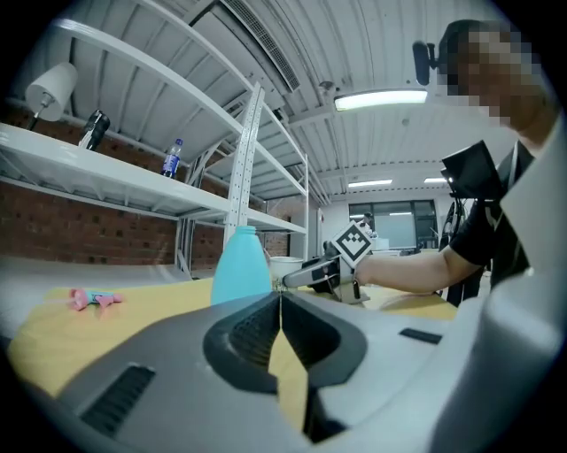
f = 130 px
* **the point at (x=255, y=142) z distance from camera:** 70.1cm
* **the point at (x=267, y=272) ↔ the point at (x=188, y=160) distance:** 111.5cm
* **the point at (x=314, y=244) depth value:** 222.7cm
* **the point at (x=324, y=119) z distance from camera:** 184.4cm
